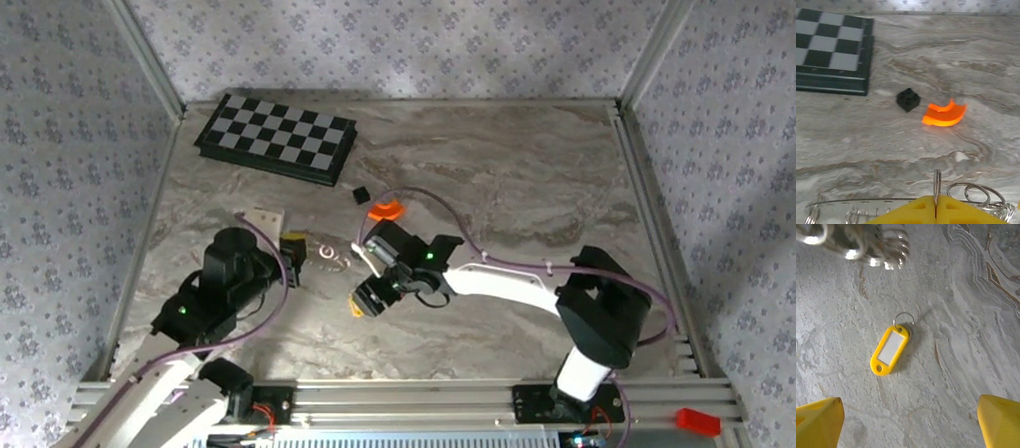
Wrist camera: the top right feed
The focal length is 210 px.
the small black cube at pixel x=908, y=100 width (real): 3.7 cm.
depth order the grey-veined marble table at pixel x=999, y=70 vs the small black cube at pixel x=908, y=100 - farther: The grey-veined marble table.
